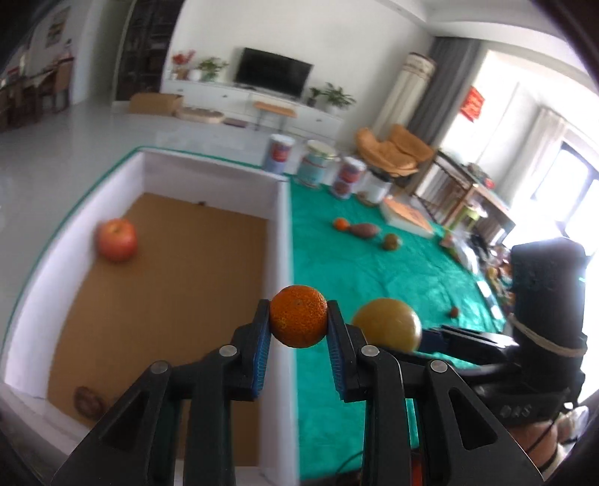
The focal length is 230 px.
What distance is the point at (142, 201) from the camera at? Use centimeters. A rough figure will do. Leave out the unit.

38

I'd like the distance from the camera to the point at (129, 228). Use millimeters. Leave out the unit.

279

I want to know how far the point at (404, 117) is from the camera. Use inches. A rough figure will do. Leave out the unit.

92

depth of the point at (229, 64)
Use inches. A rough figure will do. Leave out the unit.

81

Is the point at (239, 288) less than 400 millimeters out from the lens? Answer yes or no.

Yes.

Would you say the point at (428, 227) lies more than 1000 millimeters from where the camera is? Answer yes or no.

No.

